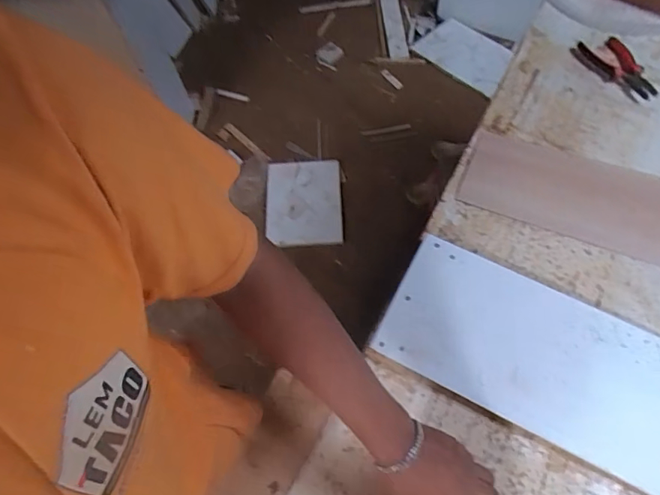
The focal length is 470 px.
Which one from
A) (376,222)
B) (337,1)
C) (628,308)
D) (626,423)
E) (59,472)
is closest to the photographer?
(59,472)

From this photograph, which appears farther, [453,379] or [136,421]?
[453,379]

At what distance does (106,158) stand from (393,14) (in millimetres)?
2263

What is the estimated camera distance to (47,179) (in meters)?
0.200

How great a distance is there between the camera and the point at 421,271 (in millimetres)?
683

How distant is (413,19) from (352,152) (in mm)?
741

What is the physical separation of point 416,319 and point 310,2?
6.874 ft

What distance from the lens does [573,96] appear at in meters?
0.843

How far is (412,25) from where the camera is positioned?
214.1 centimetres

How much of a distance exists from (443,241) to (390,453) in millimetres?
332

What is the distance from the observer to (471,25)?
6.753 ft

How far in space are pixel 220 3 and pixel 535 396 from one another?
2336 mm

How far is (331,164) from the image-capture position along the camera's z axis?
173.8cm

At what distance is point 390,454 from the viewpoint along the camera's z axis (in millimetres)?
469

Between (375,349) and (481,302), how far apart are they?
6.41 inches

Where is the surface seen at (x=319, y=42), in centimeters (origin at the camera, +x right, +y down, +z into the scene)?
(-4.7, -88.2, 203.9)

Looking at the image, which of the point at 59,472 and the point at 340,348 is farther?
the point at 340,348

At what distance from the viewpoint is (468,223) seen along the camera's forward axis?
0.739 metres

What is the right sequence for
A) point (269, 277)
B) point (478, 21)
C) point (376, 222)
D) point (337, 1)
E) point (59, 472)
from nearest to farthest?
1. point (59, 472)
2. point (269, 277)
3. point (376, 222)
4. point (478, 21)
5. point (337, 1)

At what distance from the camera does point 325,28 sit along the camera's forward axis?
6.734ft

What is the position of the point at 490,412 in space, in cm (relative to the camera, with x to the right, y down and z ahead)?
(20.0, 20.6, 59.1)

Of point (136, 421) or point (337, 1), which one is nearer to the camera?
point (136, 421)

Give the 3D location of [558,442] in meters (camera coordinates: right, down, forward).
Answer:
(0.278, 0.238, 0.577)
